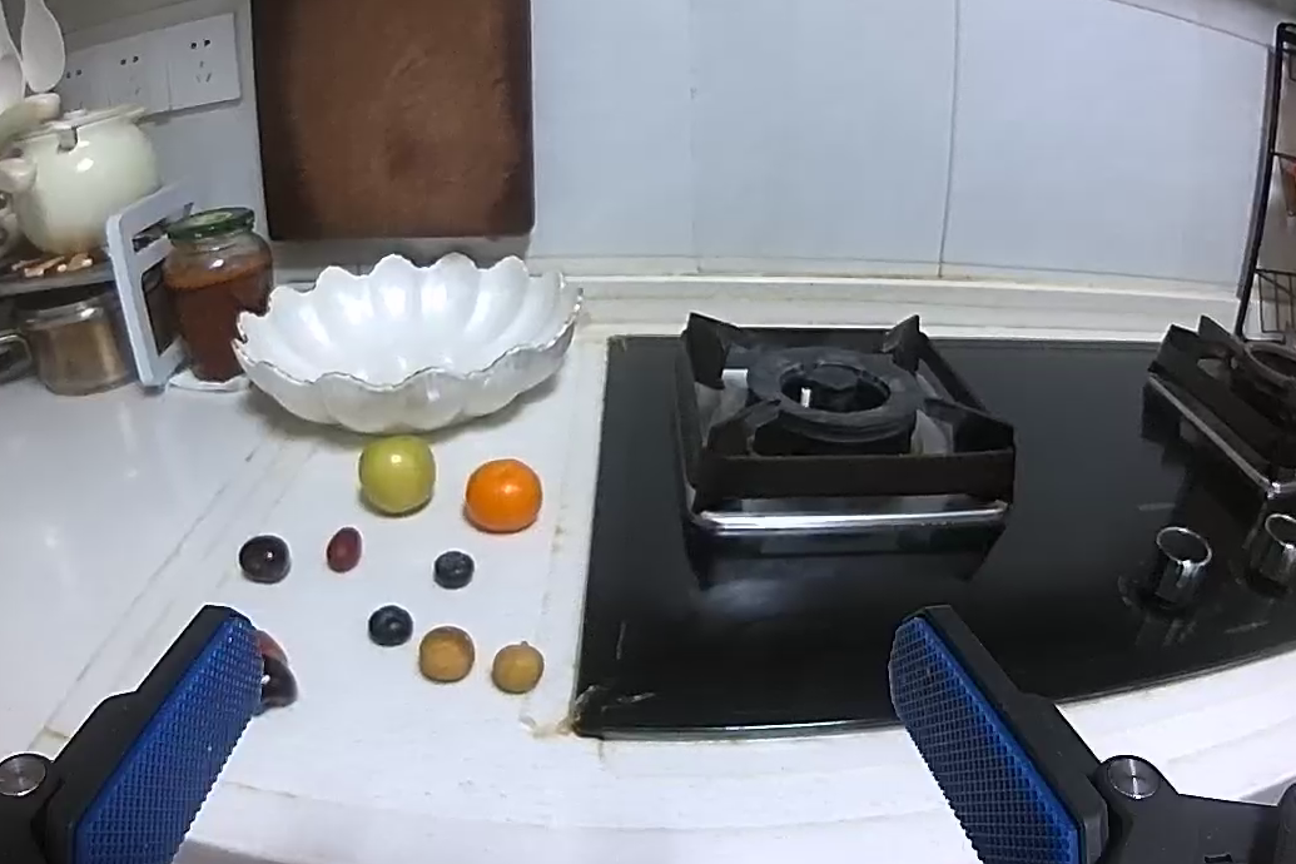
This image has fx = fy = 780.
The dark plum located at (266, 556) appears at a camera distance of 39.8 cm.
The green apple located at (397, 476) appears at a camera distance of 44.8 cm.
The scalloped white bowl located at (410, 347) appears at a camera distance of 69.2 cm.
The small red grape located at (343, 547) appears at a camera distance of 41.4 cm.
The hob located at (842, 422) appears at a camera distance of 45.4 cm.
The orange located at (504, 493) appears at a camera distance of 43.7 cm.
